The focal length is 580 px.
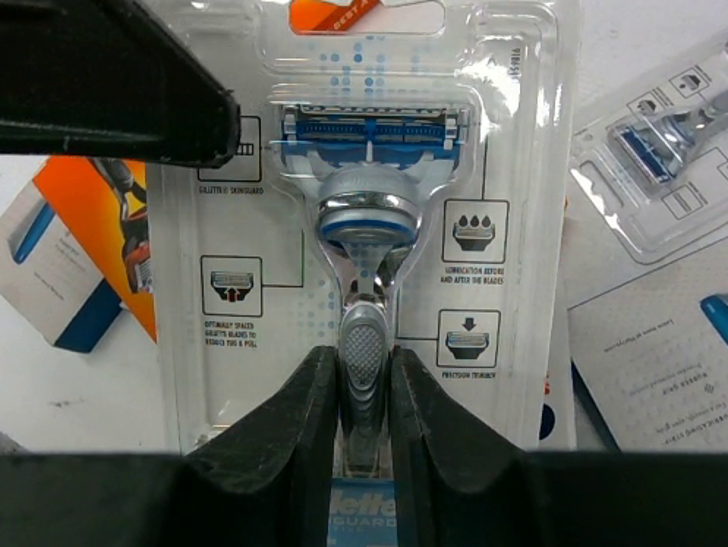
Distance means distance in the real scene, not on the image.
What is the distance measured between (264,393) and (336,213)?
0.179 ft

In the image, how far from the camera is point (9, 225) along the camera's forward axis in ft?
1.340

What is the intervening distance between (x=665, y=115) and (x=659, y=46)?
0.053 metres

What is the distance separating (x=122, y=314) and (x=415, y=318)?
31.5 centimetres

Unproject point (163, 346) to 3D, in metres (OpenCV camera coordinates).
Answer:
(-0.053, 0.019, 0.150)

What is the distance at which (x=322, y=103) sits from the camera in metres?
0.134

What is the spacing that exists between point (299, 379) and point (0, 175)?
0.466 m

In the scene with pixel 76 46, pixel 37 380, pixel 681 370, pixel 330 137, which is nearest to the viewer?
pixel 76 46

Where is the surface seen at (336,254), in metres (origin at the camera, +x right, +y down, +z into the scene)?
(-0.006, -0.004, 0.133)

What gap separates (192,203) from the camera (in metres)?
0.142

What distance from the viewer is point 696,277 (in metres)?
0.278

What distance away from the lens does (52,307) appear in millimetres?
376

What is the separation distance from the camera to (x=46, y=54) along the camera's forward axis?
0.095m

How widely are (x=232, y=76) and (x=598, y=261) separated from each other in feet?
0.837

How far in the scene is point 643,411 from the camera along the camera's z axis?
26.7 cm

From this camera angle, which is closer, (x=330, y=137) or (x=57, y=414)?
(x=330, y=137)

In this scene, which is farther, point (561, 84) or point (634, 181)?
point (634, 181)

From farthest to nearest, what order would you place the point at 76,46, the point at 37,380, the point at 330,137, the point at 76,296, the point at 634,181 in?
the point at 37,380 → the point at 76,296 → the point at 634,181 → the point at 330,137 → the point at 76,46

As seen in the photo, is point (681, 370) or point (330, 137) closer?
point (330, 137)

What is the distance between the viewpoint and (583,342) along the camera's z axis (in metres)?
0.283

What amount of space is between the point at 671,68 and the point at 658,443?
0.746 feet

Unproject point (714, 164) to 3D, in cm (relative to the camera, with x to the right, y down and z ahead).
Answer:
(19.9, -6.1, 32.5)

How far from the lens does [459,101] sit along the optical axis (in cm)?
13.3
